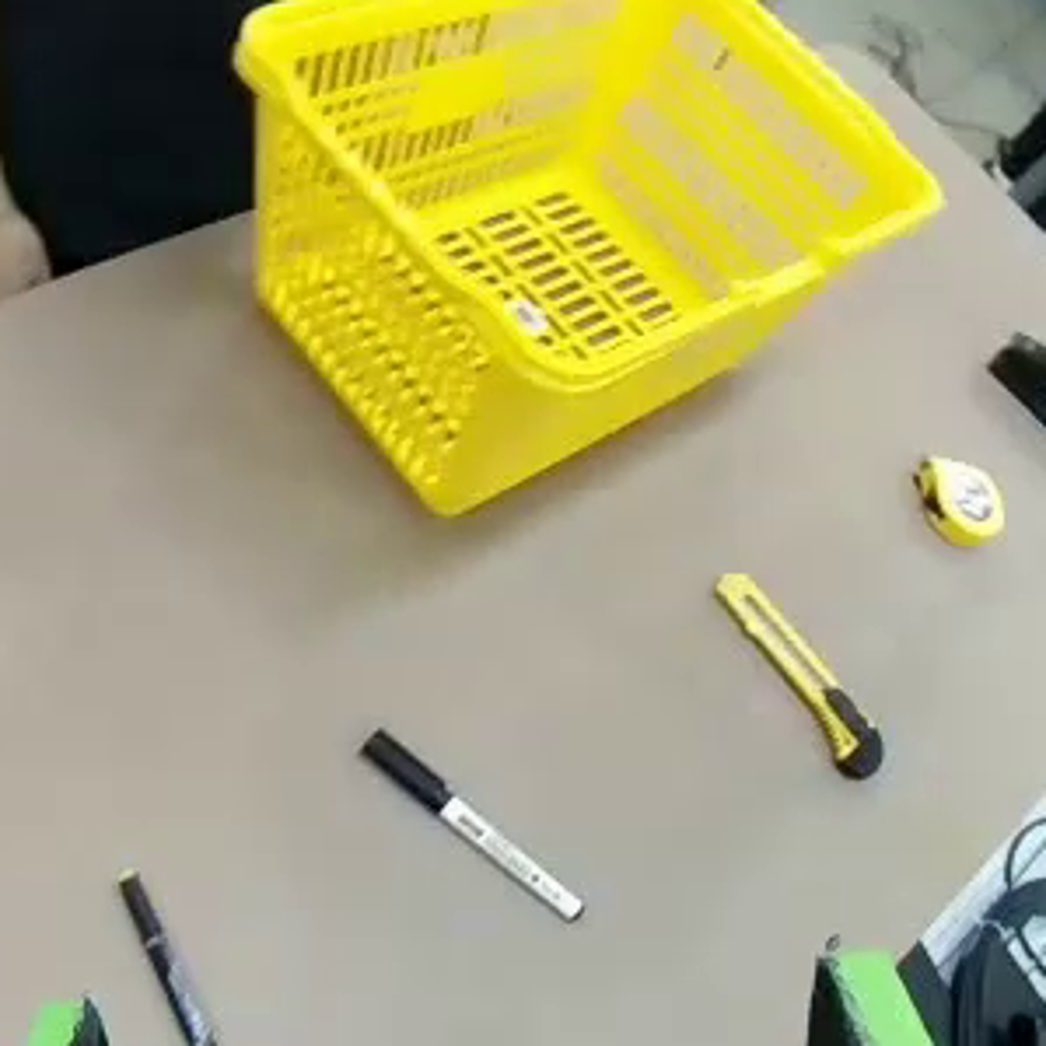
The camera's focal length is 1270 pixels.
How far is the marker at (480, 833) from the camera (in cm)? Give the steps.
Real size ≈ 13.7 cm
Edge pixels: (369, 738), (576, 916)
Size in pixels = √((576 − 369)² + (916 − 738)²) = 273 px
Distance from the camera = focal length × real size / size in pixels = 1270 × 13.7 / 273 = 63.7 cm
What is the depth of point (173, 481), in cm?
66.6
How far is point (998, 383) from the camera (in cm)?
91.4
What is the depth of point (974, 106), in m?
2.821
